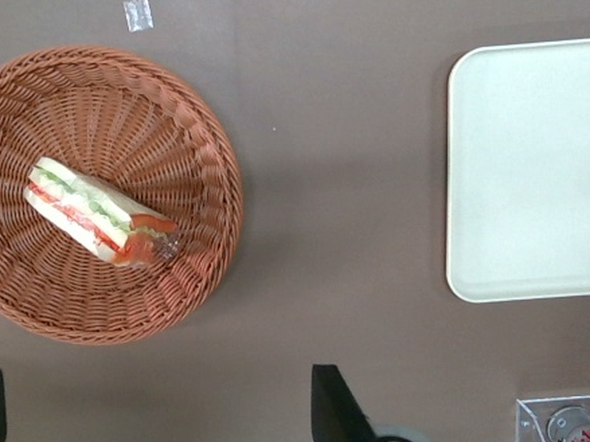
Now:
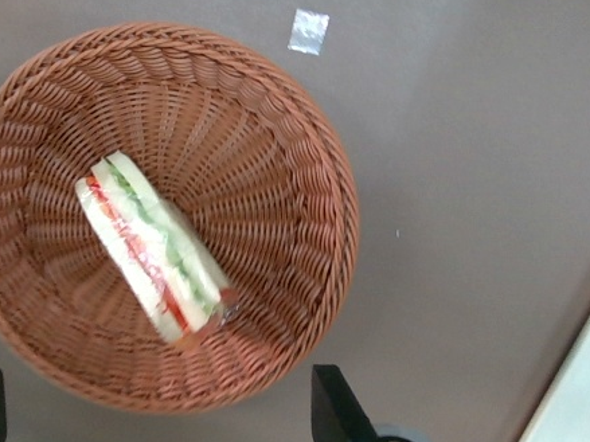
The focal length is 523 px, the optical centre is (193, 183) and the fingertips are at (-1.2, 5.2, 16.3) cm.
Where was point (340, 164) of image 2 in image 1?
[189, 95]
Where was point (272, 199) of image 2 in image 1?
[166, 144]
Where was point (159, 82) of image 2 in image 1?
[51, 97]
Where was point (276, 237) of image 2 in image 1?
[183, 170]
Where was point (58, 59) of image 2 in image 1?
out of view
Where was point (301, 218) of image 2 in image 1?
[194, 148]
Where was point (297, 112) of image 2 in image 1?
[142, 73]
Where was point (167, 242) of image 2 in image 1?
[88, 199]
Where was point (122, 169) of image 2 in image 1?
[48, 167]
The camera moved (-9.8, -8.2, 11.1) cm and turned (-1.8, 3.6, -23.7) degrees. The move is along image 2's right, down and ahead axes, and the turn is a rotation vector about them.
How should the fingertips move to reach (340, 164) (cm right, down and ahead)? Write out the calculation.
Match in image 1: (189, 95)
Lens distortion: small
With the camera's turn undone = (189, 95) rotated by (1.8, -3.6, 23.7) degrees = (196, 78)
Parallax in x = 196 - 340 = -144 px
Pixels from centre = 196 - 193 = 3 px
Depth = (focal length * move right - pixels from centre * move ahead) / parallax = (523 * (-9.8) - 3 * 11.1) / (-144) = (-5125.4 - 33.3) / (-144) = -5158.7 / (-144) = 35.8 cm
Right of the camera = (x - centre x) * depth / focal length = (340 - 193) * 35.8 / 523 = 10.1 cm
Down from the camera = (y - centre y) * depth / focal length = (164 - 183) * 35.8 / 523 = -1.3 cm
From the fingertips = (right, down, depth) - fingertips = (10.1, -1.3, 35.8) - (-1.2, 5.2, 16.3) = (11.3, -6.5, 19.5) cm
Would the fingertips close on that exact spot? no
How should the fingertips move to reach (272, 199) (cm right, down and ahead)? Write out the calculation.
Match in image 1: (166, 144)
Lens distortion: small
With the camera's turn undone = (166, 144) rotated by (1.8, -3.6, 23.7) degrees = (155, 113)
Parallax in x = 155 - 272 = -117 px
Pixels from centre = 155 - 193 = -38 px
Depth = (focal length * move right - pixels from centre * move ahead) / parallax = (523 * (-9.8) - (-38) * 11.1) / (-117) = (-5125.4 - (-421.8)) / (-117) = -4703.6 / (-117) = 40.2 cm
Right of the camera = (x - centre x) * depth / focal length = (272 - 193) * 40.2 / 523 = 6.1 cm
Down from the camera = (y - centre y) * depth / focal length = (199 - 183) * 40.2 / 523 = 1.2 cm
From the fingertips = (right, down, depth) - fingertips = (6.1, 1.2, 40.2) - (-1.2, 5.2, 16.3) = (7.3, -4.0, 23.9) cm
Would the fingertips close on that exact spot? no
